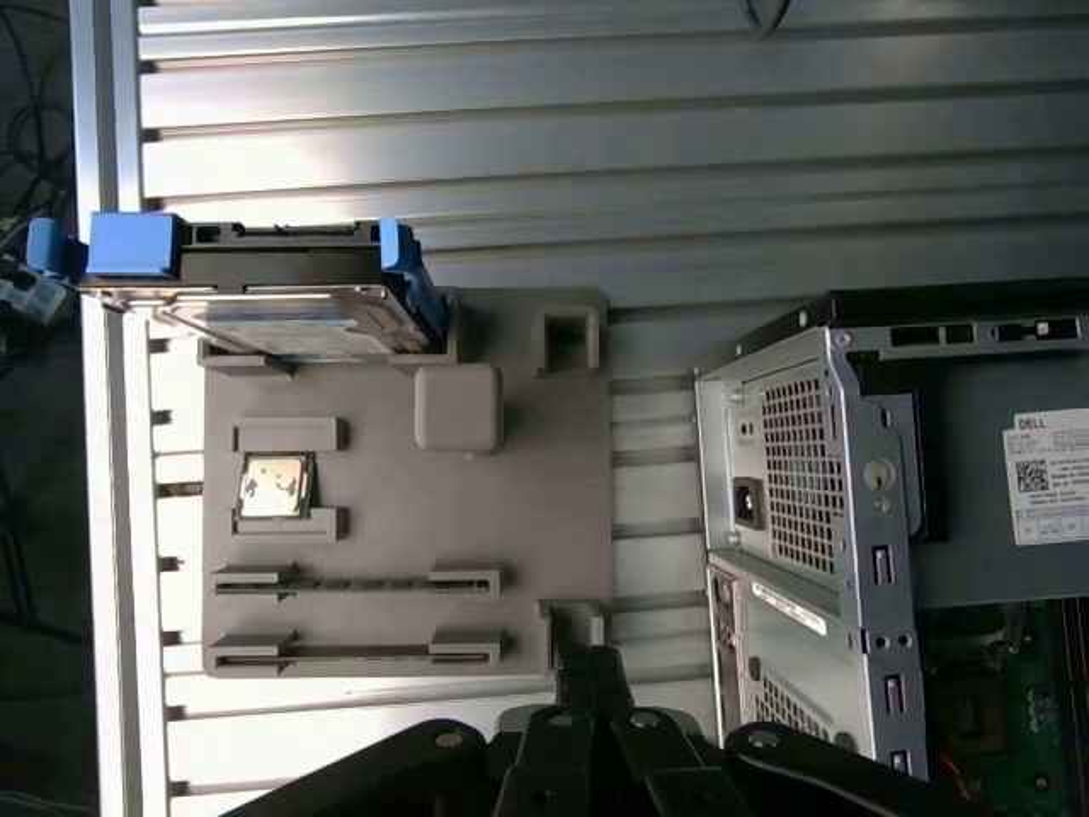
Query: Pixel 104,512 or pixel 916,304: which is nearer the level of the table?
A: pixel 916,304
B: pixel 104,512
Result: B
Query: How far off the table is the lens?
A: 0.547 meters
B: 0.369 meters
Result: B
